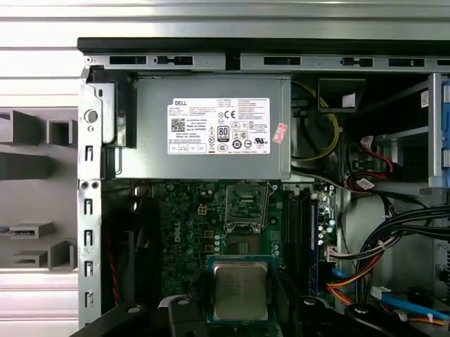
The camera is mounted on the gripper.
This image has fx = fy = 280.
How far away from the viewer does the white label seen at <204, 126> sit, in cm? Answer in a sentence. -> The camera is 21.1 centimetres from the white label seen at <204, 126>.
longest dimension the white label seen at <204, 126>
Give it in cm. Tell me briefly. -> 7.7 centimetres end to end.
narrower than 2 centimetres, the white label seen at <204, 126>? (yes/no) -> no
